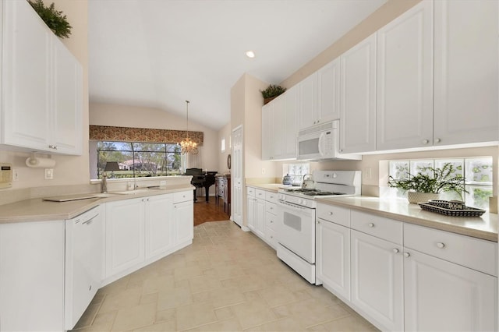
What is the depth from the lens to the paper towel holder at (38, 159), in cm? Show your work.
Edges: (25, 160), (55, 162)
Physical size parallel to the image plane ≈ 28.9 cm
Size in pixels = √((55 - 25)² + (162 - 160)²) = 30 px
Focal length ≈ 210 px
Depth = focal length · physical size / size in pixels = 210 · 28.9 / 30 = 202.3 cm
